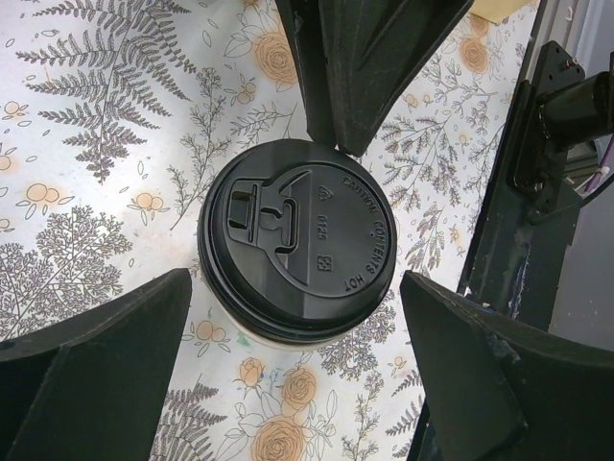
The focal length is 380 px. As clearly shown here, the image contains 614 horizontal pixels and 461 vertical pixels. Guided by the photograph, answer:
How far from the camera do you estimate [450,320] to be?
10.2 centimetres

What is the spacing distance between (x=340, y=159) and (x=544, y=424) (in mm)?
117

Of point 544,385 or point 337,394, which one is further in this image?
point 337,394

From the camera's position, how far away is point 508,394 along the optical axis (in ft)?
0.244

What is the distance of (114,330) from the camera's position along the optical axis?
89 millimetres

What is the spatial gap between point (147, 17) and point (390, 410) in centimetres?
34.7

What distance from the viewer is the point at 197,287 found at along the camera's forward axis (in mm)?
253

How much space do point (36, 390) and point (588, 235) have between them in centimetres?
53.7

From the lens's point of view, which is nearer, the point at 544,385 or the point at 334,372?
the point at 544,385

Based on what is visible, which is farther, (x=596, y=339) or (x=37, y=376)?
(x=596, y=339)

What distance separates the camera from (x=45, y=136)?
8.92 inches

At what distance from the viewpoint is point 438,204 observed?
13.65 inches

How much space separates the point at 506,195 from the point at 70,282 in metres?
0.392

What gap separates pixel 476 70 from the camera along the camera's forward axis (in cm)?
38.6

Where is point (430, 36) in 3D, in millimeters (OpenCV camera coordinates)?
(54, -81, 153)

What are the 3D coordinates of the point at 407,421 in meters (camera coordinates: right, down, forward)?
(0.089, 0.155, 0.309)

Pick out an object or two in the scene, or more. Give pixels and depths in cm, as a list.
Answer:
- black lid (297,240): 13.9 cm

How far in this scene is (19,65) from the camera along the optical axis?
22.5 cm
